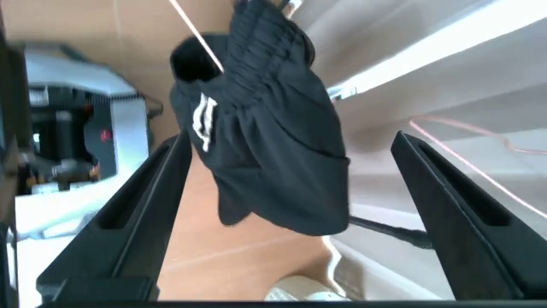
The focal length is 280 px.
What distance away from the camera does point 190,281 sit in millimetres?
1192

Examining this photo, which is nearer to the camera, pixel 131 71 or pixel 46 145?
pixel 46 145

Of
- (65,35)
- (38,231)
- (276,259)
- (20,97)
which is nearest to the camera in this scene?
(20,97)

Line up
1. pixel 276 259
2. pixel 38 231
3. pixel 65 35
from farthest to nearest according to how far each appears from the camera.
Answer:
pixel 276 259
pixel 65 35
pixel 38 231

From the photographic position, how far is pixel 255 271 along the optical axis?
1.278 m

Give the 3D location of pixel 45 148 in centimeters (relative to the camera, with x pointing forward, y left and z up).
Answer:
(82.3, 68.7, 2.0)

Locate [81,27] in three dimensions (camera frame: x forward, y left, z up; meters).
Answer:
(1.062, 0.746, 0.500)

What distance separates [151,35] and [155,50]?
6.5cm

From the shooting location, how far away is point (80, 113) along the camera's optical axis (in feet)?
2.816

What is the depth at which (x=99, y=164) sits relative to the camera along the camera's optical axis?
0.858 meters

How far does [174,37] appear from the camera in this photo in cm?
116.9

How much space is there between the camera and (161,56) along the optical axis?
115.3cm

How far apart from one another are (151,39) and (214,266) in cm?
101.4

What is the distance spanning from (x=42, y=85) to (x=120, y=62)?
33.2 centimetres

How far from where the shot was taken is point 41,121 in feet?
2.692

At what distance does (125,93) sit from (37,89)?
252mm

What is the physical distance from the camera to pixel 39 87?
2.719 ft

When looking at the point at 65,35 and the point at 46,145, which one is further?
the point at 65,35

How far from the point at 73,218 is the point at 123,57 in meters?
0.653

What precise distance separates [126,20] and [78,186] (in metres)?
0.693

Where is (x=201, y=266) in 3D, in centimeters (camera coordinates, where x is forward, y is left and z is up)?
(120.6, 31.1, -49.2)

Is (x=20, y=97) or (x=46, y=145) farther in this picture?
(x=46, y=145)

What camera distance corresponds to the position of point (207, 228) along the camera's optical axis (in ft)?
3.989
